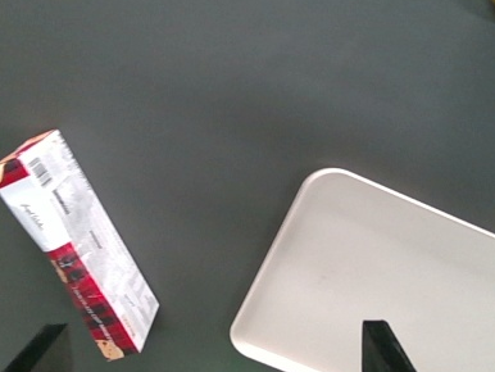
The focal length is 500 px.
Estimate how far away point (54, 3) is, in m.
0.474
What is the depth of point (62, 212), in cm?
48.0
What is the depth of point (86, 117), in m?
0.514
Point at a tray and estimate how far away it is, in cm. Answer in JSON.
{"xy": [490, 314], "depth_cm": 55.0}
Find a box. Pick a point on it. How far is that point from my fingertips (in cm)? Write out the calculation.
Where the fingertips would meet: pixel (213, 324), depth ≈ 16.3 cm
Box: pixel (39, 180), depth ≈ 46.4 cm
Ahead = object depth - fingertip depth = 46.4 - 16.3 = 30.1 cm
Right of the fingertips ≈ -18.5 cm
Down from the fingertips ≈ -3.8 cm
Total distance = √(ahead² + right² + down²) = √(30.1² + (-18.5)² + (-3.8)²) = 35.5 cm
